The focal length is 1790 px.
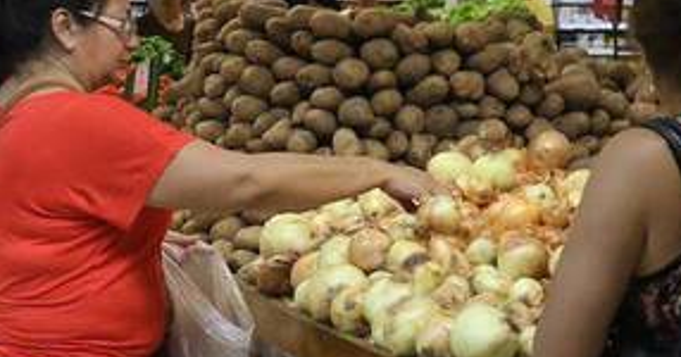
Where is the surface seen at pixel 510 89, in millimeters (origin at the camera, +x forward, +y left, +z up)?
(4976, -474, 248)

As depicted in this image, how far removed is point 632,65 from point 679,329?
3136 millimetres

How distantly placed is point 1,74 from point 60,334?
52 cm

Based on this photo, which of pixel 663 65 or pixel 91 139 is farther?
pixel 91 139

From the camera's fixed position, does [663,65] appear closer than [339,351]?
Yes

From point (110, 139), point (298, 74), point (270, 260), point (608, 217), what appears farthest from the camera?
point (298, 74)

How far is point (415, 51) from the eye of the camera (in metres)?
5.03

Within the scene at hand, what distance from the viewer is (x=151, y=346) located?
3217mm

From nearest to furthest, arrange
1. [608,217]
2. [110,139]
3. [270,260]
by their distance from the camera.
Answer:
[608,217] → [110,139] → [270,260]

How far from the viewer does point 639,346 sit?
7.56ft

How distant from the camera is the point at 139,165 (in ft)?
9.82

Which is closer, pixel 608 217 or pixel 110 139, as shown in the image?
pixel 608 217

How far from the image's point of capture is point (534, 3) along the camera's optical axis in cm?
1219

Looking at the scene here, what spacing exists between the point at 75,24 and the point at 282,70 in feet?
6.22

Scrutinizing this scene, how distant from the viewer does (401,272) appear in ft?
11.7

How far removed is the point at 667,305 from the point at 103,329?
1173 millimetres

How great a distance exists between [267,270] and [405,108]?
111 cm

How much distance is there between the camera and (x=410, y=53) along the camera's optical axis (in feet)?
16.5

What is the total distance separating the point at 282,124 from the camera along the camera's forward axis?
4926 millimetres

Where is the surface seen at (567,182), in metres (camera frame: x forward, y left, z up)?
(4.02, -0.51, -0.01)

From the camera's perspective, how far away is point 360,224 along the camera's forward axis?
403 cm

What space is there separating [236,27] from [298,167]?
229 cm

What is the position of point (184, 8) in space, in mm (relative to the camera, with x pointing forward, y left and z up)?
(10364, 904, 987)
